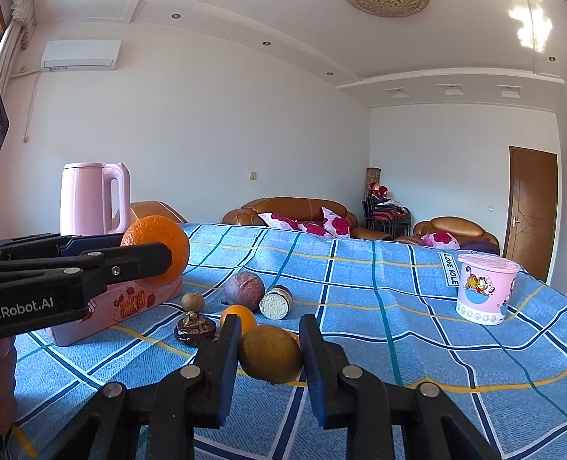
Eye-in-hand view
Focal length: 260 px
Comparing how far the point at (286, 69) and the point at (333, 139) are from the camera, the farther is the point at (333, 139).
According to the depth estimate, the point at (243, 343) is 0.10m from the camera.
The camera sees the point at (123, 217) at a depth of 0.49m.
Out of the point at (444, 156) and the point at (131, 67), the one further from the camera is the point at (444, 156).
